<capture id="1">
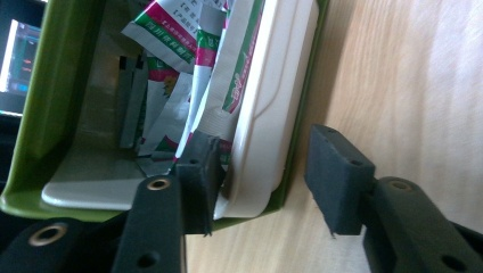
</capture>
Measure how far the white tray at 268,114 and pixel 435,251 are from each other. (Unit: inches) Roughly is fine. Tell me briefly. 3 inches or so.
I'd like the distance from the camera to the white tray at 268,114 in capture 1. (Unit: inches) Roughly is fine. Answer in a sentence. Its depth is about 4 inches.
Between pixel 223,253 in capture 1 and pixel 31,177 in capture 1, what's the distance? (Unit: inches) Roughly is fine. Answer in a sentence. My estimate is 6 inches.
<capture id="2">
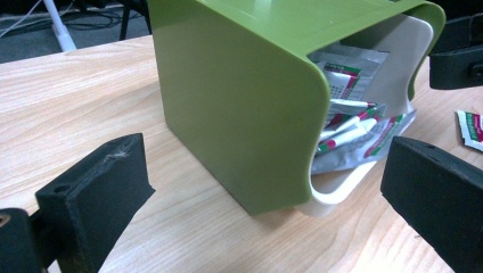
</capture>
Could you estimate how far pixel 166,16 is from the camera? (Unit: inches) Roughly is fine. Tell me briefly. Close to 6 inches.
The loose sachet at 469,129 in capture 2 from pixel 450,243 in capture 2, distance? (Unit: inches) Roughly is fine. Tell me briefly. Close to 12 inches.
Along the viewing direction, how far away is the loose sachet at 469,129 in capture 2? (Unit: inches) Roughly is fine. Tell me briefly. Looks like 11 inches.
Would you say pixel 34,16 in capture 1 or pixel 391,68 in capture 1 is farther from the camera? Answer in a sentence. Pixel 34,16 in capture 1 lies farther out.
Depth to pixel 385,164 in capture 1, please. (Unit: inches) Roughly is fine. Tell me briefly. 4 inches.
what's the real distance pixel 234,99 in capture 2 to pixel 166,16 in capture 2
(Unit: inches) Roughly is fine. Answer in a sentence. That's roughly 3 inches.
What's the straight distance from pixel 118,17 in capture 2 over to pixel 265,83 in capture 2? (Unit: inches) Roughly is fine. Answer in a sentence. They're about 81 inches apart.
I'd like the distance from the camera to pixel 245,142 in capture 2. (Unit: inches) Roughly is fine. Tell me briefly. Approximately 6 inches.
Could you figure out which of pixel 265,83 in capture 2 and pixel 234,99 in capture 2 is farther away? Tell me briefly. pixel 234,99 in capture 2
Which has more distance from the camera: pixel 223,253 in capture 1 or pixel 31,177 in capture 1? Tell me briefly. Pixel 223,253 in capture 1, I'd say.
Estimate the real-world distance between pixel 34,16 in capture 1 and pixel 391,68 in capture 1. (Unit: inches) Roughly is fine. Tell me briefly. Estimated: 79 inches.
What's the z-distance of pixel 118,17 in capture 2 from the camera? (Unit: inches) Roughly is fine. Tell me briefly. 69 inches.
